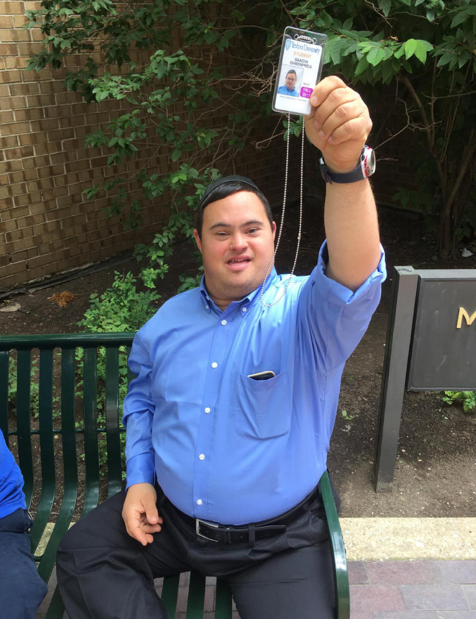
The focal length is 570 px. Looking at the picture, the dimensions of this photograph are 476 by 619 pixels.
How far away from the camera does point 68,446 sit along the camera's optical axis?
2.50m

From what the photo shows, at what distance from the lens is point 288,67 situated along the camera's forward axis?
1392mm

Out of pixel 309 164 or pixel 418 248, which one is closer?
pixel 418 248

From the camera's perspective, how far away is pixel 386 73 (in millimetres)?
2986

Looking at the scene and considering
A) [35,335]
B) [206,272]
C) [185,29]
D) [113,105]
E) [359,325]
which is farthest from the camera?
[113,105]

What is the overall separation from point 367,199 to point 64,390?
158 cm

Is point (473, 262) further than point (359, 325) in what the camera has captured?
Yes

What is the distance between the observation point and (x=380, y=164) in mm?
7414

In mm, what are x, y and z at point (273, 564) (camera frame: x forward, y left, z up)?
(1841, -114, -821)

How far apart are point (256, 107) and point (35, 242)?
2457 millimetres

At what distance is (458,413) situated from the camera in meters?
3.76

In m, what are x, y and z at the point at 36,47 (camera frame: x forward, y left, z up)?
(4.97, 1.75, 2.27)

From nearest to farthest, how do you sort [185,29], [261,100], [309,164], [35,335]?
[35,335] < [185,29] < [261,100] < [309,164]

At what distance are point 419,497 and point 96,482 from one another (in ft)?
5.54

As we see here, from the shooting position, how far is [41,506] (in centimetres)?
242

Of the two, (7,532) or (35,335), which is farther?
(35,335)

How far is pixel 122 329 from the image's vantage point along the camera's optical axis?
149 inches

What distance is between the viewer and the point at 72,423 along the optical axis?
2.48 meters

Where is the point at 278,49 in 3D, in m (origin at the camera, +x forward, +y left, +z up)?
(4.08, -0.29, 1.85)

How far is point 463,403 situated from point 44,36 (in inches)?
177

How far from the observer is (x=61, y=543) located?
1.98 metres

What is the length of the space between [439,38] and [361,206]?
105 inches

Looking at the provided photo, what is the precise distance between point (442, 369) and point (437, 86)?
9.44 feet
